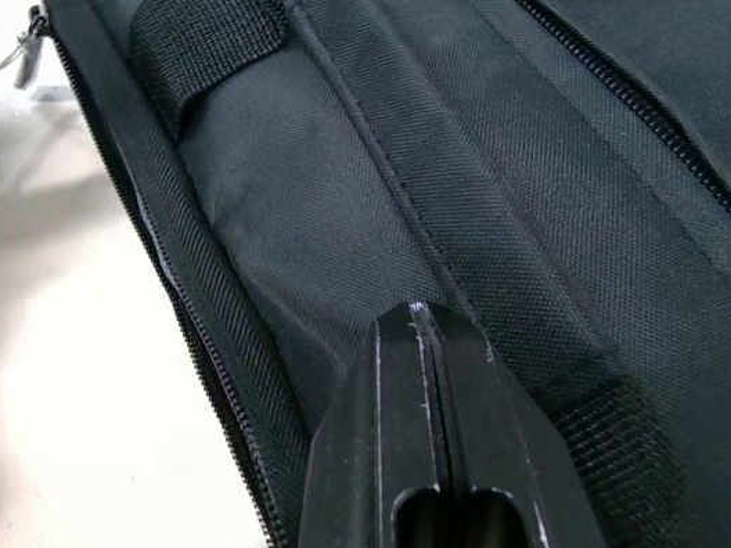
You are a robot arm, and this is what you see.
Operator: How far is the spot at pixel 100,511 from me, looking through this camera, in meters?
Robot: around 0.142 m
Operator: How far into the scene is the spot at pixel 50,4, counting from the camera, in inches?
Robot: around 6.7 in
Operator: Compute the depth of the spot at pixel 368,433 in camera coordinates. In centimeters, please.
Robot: around 6.4 cm
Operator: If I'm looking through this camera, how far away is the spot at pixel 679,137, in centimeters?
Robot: around 10.3 cm
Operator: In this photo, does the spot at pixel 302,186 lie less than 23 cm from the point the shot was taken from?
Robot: yes
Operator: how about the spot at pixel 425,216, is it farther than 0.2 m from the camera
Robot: no
